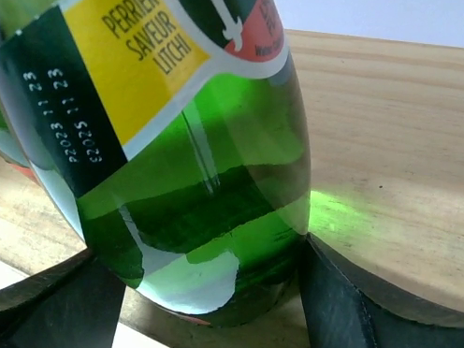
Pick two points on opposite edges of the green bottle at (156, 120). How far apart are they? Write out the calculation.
Actual size ~ 6.4 cm
Opposite edges: (37, 174), (291, 61)
Apparent size = sqrt((291 - 37)**2 + (174 - 61)**2) = 278 px
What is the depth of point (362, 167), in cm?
16.0
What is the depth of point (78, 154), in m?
0.072
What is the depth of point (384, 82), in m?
0.183
